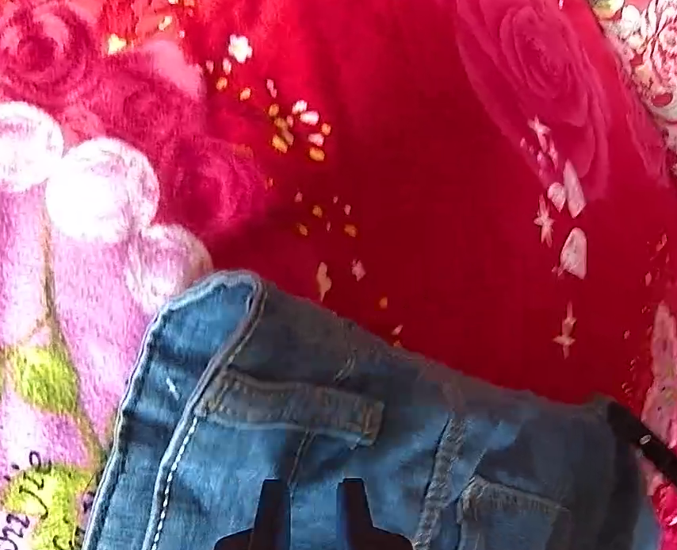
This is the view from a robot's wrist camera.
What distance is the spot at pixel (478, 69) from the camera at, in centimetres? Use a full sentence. The distance between the lens and the spot at pixel (478, 69) is 26.5 centimetres.
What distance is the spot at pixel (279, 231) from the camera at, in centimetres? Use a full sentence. In camera coordinates, the spot at pixel (279, 231) has a depth of 16.2 centimetres.
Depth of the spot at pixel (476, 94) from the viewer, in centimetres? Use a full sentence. The estimated depth of the spot at pixel (476, 94) from the camera is 25.8 centimetres.
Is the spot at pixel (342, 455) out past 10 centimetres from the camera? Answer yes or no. yes
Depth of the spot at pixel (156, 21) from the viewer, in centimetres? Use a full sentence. The spot at pixel (156, 21) lies at roughly 14.3 centimetres from the camera.
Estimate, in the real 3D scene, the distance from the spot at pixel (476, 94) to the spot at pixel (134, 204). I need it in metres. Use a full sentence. The real-world distance between the spot at pixel (476, 94) and the spot at pixel (134, 204) is approximately 0.204 metres.
